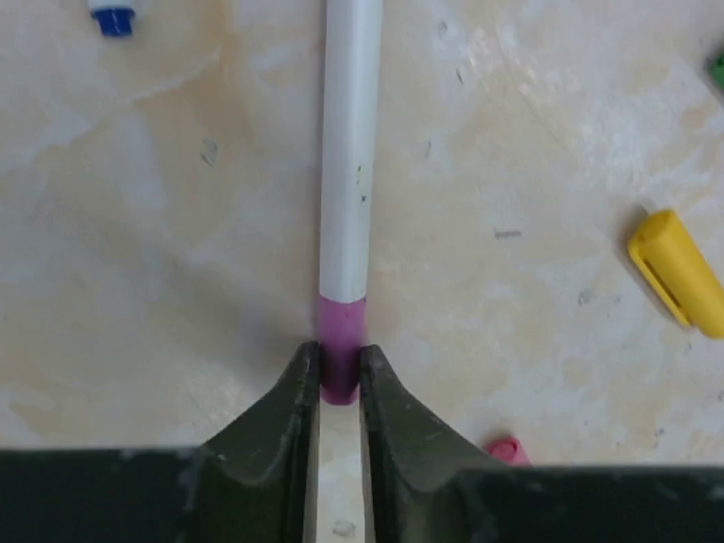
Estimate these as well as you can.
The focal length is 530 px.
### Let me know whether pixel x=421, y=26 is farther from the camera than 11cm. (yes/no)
Yes.

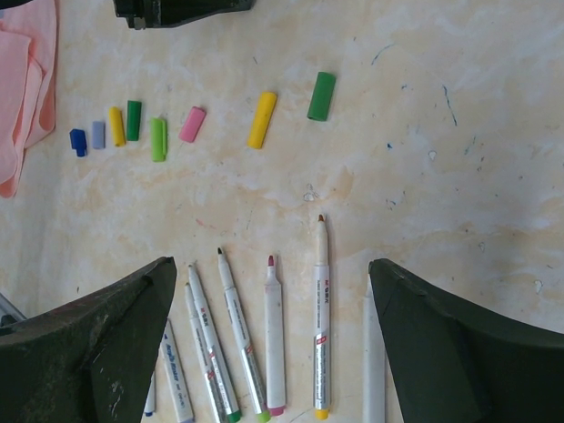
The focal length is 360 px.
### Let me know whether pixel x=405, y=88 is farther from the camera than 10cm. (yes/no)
Yes.

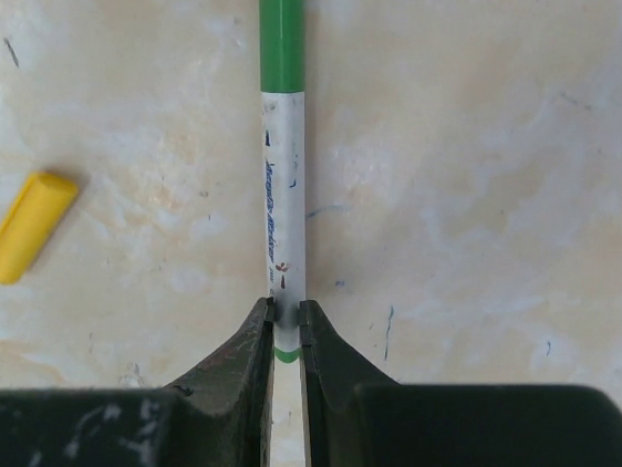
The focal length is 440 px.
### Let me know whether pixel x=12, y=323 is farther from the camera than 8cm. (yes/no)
Yes.

